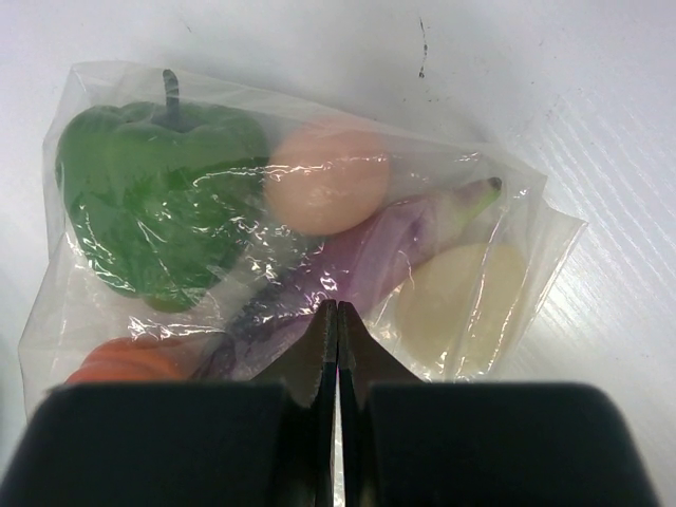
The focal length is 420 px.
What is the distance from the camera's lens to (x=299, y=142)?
6.28 inches

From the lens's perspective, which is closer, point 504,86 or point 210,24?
point 504,86

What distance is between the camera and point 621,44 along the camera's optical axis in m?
0.16

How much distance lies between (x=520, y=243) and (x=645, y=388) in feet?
0.28

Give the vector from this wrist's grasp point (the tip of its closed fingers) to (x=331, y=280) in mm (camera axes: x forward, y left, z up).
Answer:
(25, 3, 10)

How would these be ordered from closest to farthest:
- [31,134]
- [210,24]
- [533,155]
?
[533,155] < [210,24] < [31,134]

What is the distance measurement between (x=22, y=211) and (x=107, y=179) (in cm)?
14.9

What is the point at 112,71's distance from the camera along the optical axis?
20.9 centimetres

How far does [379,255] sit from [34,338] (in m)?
0.23

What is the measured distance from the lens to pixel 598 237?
17.3 cm

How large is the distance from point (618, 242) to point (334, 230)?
119mm

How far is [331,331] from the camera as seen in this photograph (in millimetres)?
112

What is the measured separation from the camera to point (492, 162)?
175 mm

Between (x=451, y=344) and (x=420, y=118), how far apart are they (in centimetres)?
10.0

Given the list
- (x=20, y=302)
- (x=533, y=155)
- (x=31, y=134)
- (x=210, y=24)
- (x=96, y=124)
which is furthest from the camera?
(x=20, y=302)

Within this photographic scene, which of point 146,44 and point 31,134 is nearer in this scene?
point 146,44

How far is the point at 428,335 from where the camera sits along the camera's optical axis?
18.0 centimetres

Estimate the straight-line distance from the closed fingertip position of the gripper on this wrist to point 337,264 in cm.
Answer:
2.9

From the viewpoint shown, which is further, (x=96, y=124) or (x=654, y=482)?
(x=654, y=482)

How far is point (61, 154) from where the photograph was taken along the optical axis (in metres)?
0.15

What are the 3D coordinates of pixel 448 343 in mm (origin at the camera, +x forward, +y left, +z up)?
(181, -46, -37)

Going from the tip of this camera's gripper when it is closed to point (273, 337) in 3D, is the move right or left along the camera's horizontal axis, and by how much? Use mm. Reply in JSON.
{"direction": "left", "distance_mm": 28}

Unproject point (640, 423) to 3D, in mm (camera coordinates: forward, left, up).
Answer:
(184, -134, -74)

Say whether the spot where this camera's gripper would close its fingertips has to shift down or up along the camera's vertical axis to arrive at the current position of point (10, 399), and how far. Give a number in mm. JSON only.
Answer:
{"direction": "down", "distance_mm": 79}

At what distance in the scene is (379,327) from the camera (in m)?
0.18

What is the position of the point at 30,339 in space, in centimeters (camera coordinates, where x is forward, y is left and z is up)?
(25.3, 19.4, -5.1)

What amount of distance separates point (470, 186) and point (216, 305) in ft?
0.39
